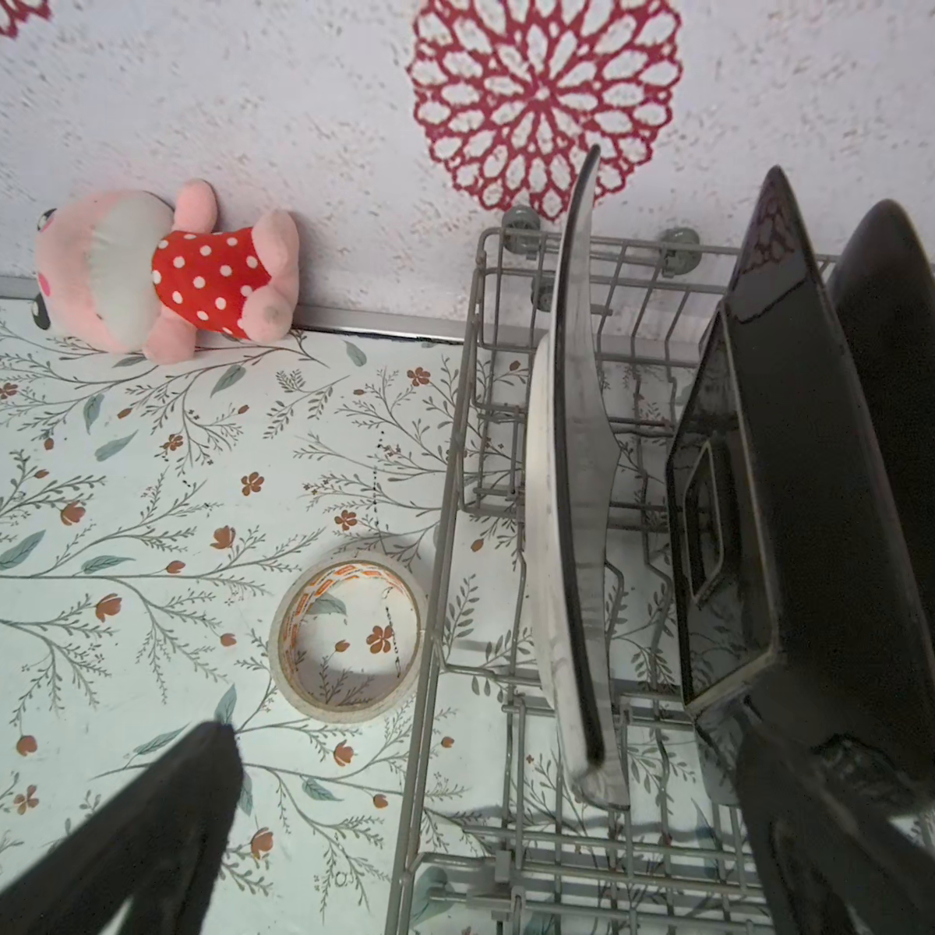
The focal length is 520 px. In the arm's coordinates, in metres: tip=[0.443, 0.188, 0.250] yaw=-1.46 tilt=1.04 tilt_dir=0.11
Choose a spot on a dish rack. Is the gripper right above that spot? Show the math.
Dish rack: pixel (654, 868)
Where the gripper would land: (481, 793)
Gap right in the picture ~ 0.091 m
Gap up in the picture ~ -0.032 m
Picture right, in the arm's axes = (cos(yaw), sin(yaw)) = (cos(-1.46), sin(-1.46)) = (0.111, -0.994)
Picture up, in the arm's axes = (-sin(yaw), cos(yaw)) = (0.994, 0.111)
Move = gap right * picture right + gap up * picture up = 0.091 * (0.111, -0.994) + (-0.032) * (0.994, 0.111) = (-0.022, -0.094) m
Goal = tip + move = (0.443, 0.188) + (-0.022, -0.094) = (0.421, 0.094) m
Distance to move = sqrt((-0.022)**2 + (-0.094)**2) = 0.097 m
Lined up (within 0.02 m)? 0.097 >= 0.02, so no
